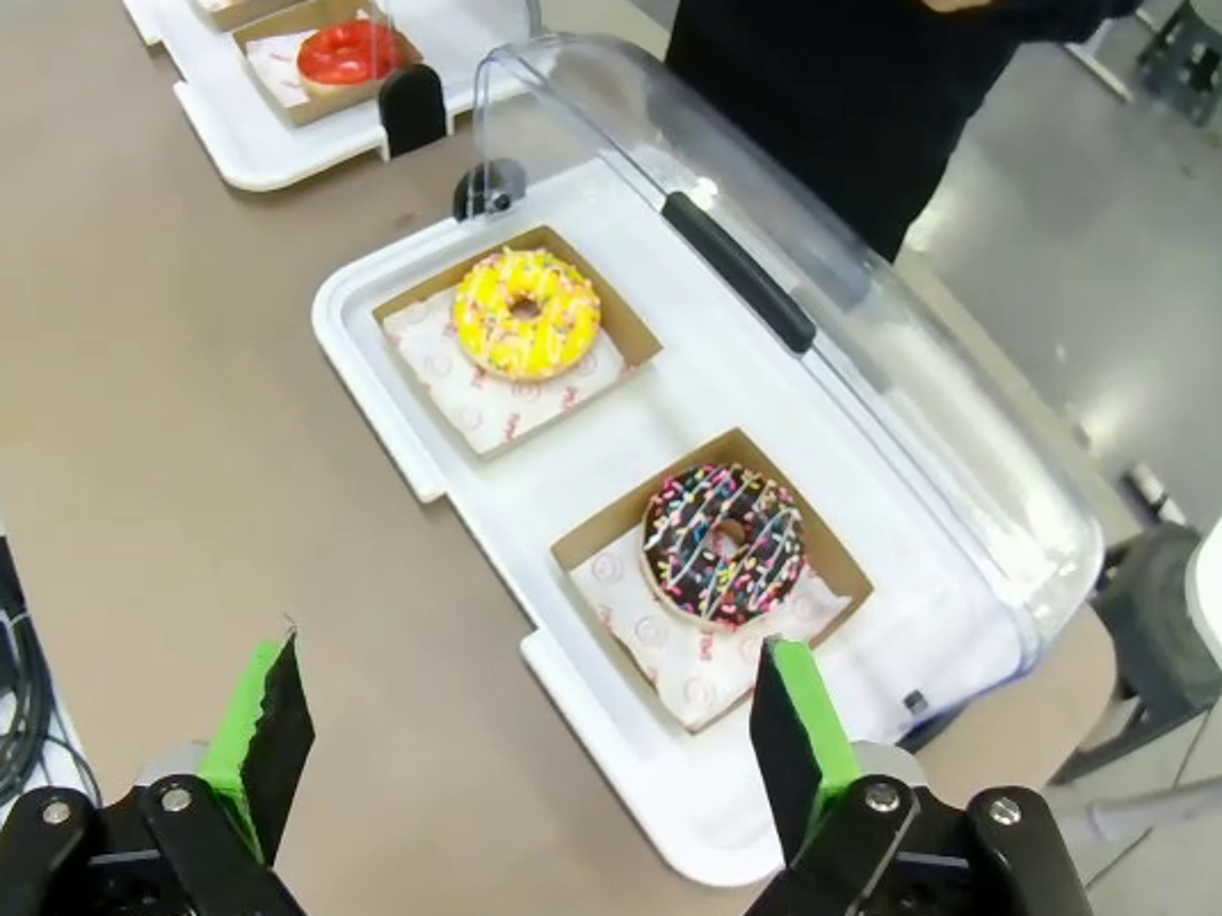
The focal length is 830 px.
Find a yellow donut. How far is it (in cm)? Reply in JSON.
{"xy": [528, 311], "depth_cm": 52.9}
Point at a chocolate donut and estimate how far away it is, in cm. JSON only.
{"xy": [722, 526], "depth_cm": 44.9}
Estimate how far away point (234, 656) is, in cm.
44.8
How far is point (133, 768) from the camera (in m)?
0.413
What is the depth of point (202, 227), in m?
0.602
